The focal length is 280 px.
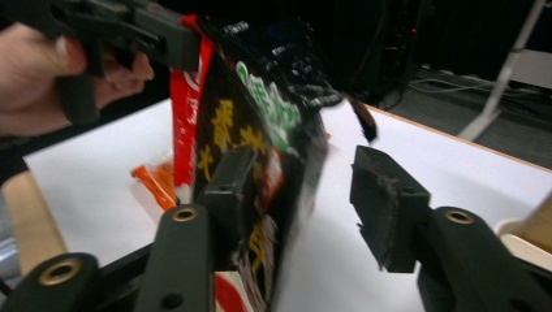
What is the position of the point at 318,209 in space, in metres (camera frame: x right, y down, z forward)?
(0.054, 0.069, 0.355)

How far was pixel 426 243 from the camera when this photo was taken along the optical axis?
0.068 metres

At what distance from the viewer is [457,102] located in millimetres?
1737

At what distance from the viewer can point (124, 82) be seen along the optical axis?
219mm

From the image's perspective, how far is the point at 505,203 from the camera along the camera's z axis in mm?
343

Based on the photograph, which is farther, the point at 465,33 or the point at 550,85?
the point at 465,33

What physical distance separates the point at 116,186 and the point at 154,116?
0.641ft

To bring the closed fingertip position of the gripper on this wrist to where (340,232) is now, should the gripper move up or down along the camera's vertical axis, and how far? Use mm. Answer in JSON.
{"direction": "down", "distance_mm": 83}

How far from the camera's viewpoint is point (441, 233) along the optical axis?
6.2 centimetres

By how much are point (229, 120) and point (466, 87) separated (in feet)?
7.072

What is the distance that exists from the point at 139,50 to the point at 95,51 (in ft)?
0.099

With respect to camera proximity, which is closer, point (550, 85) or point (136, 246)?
point (136, 246)

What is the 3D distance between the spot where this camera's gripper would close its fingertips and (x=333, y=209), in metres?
0.257

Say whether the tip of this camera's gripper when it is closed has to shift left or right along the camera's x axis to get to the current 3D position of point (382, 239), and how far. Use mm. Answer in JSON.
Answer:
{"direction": "right", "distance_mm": 21}

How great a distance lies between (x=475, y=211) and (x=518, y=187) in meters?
0.080

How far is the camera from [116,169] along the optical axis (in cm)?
44.0

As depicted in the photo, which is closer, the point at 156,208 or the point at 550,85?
the point at 156,208

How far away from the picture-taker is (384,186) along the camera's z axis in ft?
0.259

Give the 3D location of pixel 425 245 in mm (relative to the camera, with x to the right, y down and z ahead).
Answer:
(37, 22, 69)

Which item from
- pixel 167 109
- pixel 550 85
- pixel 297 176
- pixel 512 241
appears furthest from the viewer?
pixel 550 85

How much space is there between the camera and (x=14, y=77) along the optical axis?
185 mm

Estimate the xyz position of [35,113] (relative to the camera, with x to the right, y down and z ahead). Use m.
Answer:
(-0.184, -0.032, 0.216)

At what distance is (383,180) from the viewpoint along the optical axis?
0.080 m

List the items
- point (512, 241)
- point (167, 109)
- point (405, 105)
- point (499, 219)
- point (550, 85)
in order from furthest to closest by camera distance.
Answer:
point (405, 105) > point (550, 85) > point (167, 109) > point (499, 219) > point (512, 241)

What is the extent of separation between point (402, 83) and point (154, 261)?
1.956 meters

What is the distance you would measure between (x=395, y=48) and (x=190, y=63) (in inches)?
72.18

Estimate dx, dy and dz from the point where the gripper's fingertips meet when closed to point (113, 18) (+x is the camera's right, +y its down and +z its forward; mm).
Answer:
(-96, -80, 39)
